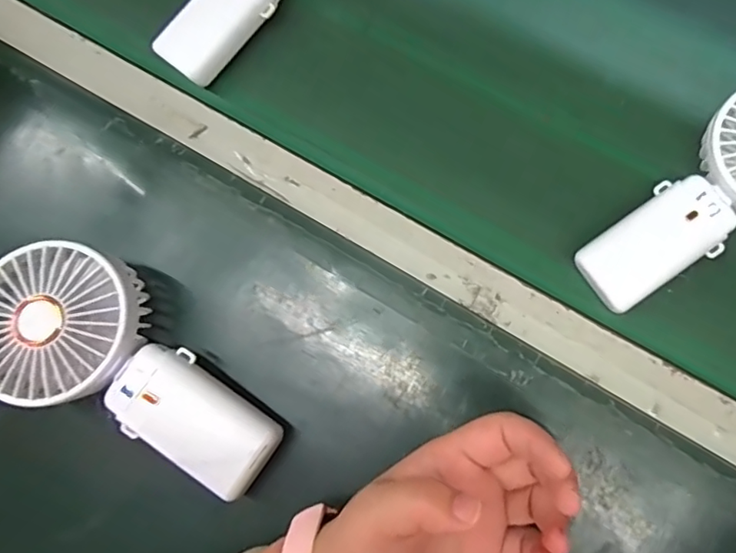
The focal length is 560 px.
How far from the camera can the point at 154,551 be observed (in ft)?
1.150

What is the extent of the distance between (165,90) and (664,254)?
34.3 cm

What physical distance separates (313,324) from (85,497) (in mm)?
154

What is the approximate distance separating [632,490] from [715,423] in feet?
0.204

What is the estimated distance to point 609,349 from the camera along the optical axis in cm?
32.3

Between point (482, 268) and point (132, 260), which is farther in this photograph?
point (132, 260)

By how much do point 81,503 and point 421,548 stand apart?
0.202 metres

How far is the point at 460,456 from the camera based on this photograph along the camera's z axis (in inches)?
10.82

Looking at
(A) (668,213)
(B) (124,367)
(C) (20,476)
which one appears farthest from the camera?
(C) (20,476)

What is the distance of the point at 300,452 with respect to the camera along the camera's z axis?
35.4cm

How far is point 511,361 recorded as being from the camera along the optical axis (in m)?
0.328

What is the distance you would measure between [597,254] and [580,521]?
0.485ft

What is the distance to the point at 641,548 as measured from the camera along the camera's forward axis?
11.80 inches

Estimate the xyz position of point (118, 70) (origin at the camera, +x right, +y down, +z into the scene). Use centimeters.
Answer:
(-17.4, -14.8, 41.7)

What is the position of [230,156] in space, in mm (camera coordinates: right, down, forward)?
(-90, -82, 388)

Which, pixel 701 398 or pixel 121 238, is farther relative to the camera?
pixel 121 238

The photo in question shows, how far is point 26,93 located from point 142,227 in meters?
0.134

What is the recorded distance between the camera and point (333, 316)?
1.162ft

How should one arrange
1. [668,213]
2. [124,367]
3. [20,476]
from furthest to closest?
[20,476] → [124,367] → [668,213]

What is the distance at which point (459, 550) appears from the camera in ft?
0.944

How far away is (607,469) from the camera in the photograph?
12.13 inches

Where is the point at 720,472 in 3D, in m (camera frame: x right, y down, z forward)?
(0.195, 0.108, 0.296)

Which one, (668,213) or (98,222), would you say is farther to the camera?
(98,222)
